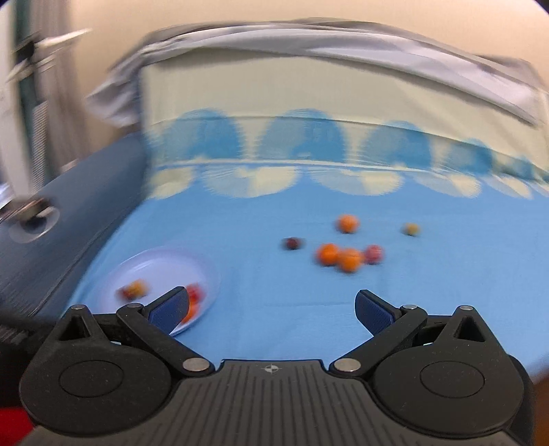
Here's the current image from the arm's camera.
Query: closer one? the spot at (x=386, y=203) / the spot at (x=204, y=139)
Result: the spot at (x=386, y=203)
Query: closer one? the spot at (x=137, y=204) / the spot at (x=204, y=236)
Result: the spot at (x=204, y=236)
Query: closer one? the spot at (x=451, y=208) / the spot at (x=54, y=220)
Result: the spot at (x=54, y=220)
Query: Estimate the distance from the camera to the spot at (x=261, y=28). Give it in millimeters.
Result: 582 mm
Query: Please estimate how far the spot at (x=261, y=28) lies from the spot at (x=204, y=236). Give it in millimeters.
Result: 617 mm
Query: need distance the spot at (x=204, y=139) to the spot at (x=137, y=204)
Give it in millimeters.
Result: 269 mm
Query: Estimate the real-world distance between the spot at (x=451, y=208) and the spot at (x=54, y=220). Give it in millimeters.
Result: 870 mm
